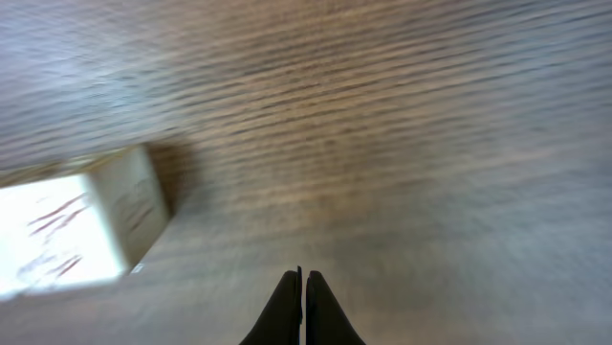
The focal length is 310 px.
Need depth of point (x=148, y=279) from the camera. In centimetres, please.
12.1
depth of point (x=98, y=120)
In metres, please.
0.100
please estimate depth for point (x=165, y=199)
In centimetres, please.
10.9
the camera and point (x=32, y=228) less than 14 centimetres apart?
yes
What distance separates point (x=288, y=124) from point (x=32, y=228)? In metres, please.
0.075
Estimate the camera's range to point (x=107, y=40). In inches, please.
3.6
